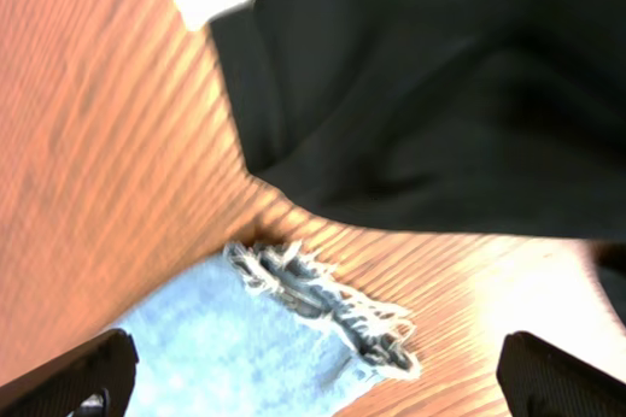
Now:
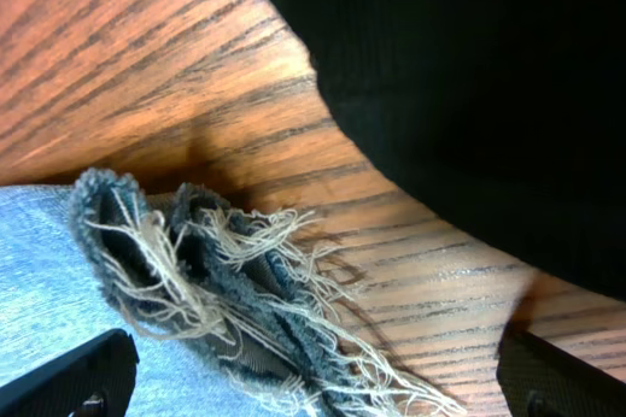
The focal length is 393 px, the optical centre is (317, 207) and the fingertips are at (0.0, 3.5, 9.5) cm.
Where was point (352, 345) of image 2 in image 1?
[347, 293]
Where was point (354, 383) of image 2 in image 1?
[354, 312]
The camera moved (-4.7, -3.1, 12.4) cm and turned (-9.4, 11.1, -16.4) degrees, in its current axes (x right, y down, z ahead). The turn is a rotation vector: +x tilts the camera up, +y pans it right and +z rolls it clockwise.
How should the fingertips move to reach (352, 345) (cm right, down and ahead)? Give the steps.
Same point in image 1: (347, 293)
Lens distortion: small
Without the rotation = (347, 293) rotated by (9.4, -11.1, 16.4) degrees = (256, 222)
Disparity in y = 222 - 345 = -123 px
Pixels from centre = 222 - 207 = 15 px
Depth = (focal length · move down - pixels from centre · move ahead) / disparity = (393 · (-3.1) - 15 · 12.4) / (-123) = (-1218.3 - 186) / (-123) = -1404.3 / (-123) = 11.4 cm
Right of the camera = (x - centre x) · depth / focal length = (352 - 317) · 11.4 / 393 = 1.0 cm
Down from the camera = (y - centre y) · depth / focal length = (345 - 207) · 11.4 / 393 = 4.0 cm
Offset = (right, down, depth) - fingertips = (1.0, 4.0, 11.4) - (0.0, 3.5, 9.5) = (1.0, 0.5, 1.9) cm
Between the fingers? no
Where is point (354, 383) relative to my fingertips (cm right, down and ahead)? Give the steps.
Same point in image 1: (354, 312)
Lens distortion: small
Without the rotation = (354, 312) rotated by (9.4, -11.1, 16.4) degrees = (257, 242)
Disparity in y = 242 - 383 = -141 px
Pixels from centre = 242 - 207 = 35 px
Depth = (focal length · move down - pixels from centre · move ahead) / disparity = (393 · (-3.1) - 35 · 12.4) / (-141) = (-1218.3 - 434) / (-141) = -1652.3 / (-141) = 11.7 cm
Right of the camera = (x - centre x) · depth / focal length = (354 - 317) · 11.7 / 393 = 1.1 cm
Down from the camera = (y - centre y) · depth / focal length = (383 - 207) · 11.7 / 393 = 5.2 cm
Offset = (right, down, depth) - fingertips = (1.1, 5.2, 11.7) - (0.0, 3.5, 9.5) = (1.1, 1.7, 2.2) cm
Between the fingers? no
